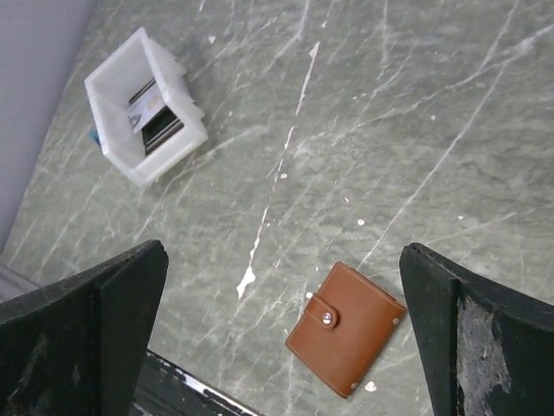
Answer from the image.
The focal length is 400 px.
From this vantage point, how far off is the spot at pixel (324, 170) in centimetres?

Approx. 45.2 cm.

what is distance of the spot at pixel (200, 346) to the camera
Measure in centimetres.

Approx. 48.1 cm.

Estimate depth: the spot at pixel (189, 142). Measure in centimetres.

Approx. 51.8 cm.

